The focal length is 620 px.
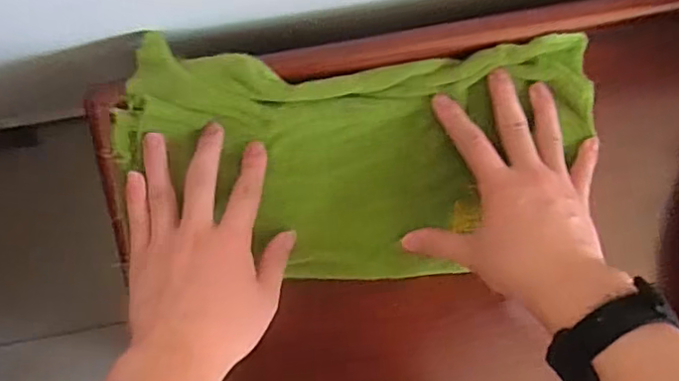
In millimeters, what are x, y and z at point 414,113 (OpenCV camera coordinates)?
(53, -54, 441)

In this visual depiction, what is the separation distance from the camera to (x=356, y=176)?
44.4 cm

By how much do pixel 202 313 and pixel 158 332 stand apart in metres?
0.027

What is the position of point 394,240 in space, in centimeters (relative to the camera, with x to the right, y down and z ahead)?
(4.0, 3.6, 44.7)

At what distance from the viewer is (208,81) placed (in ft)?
1.339

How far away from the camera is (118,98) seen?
16.21 inches

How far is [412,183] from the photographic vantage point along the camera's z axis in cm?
44.6

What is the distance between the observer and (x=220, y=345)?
1.203 ft

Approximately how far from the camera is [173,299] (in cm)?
37.0

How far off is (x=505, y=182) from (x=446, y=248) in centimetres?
6.3

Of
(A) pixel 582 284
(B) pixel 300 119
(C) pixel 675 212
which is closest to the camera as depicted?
(A) pixel 582 284

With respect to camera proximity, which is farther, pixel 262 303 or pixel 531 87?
pixel 531 87

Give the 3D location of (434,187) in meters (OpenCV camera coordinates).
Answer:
(0.068, -0.002, 0.446)

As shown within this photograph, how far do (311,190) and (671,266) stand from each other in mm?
307

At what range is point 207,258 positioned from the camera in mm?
387

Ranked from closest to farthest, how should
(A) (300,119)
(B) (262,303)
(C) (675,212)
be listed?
1. (B) (262,303)
2. (A) (300,119)
3. (C) (675,212)

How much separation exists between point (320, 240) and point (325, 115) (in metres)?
0.089

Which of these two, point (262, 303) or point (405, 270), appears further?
point (405, 270)

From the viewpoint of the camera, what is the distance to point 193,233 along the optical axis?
0.392m

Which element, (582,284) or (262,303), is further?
(262,303)

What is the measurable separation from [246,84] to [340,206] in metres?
0.107

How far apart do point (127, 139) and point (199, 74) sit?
0.216 ft

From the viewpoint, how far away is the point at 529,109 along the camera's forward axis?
0.444 m
